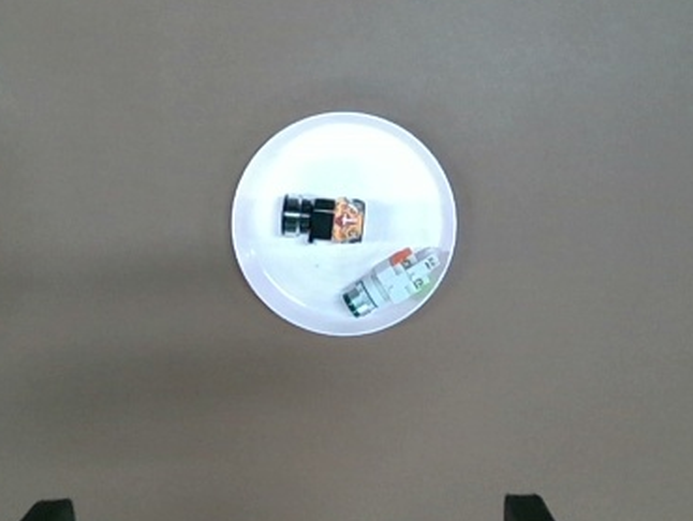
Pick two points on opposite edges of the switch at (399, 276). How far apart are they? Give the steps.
Real size ≈ 8.7 cm
Opposite edges: (344, 296), (444, 261)
Size in the image = √((444 − 344)² + (296 − 261)²) = 106 px
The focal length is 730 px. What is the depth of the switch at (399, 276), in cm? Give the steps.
Distance from the camera = focal length × real size / size in the image = 730 × 8.7 / 106 = 59.9 cm
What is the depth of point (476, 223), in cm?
60.8
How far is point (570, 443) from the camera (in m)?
0.633
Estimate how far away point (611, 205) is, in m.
0.603
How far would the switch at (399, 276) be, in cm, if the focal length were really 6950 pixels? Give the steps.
Distance from the camera = focal length × real size / size in the image = 6950 × 8.7 / 106 = 570.4 cm
